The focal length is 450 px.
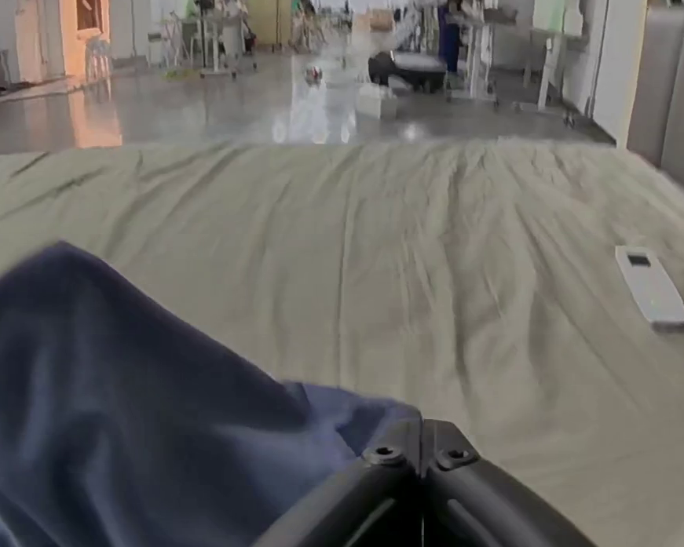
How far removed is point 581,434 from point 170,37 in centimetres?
692.1

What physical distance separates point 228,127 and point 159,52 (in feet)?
13.189

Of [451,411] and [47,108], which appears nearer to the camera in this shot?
[451,411]

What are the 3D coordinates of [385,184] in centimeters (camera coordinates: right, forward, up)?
(6.7, 68.3, 13.8)

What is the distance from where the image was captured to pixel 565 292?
0.424 meters

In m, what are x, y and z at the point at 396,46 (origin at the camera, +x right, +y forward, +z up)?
(0.434, 3.651, 2.039)

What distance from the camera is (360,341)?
0.388 m

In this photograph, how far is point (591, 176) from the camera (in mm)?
701

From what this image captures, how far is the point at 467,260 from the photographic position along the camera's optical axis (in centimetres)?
48.8

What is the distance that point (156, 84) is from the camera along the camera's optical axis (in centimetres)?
478.1

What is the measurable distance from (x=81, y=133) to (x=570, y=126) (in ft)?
13.125

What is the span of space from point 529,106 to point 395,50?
1314 mm

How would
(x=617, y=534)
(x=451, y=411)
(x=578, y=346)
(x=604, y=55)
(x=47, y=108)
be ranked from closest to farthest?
(x=617, y=534) < (x=451, y=411) < (x=578, y=346) < (x=604, y=55) < (x=47, y=108)

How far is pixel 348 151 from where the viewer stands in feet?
2.743

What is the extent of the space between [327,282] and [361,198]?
8.53 inches

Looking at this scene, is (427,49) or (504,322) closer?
(504,322)

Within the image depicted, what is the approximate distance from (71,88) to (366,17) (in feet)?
13.952

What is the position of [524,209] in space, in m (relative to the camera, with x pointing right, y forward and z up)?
(0.259, 0.593, 0.091)

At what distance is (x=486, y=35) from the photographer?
3.723 metres

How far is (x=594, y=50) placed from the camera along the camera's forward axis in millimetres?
2698

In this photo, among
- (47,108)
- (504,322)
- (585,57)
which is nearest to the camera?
(504,322)

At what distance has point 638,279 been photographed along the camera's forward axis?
1.367 feet

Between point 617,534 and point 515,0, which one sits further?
point 515,0
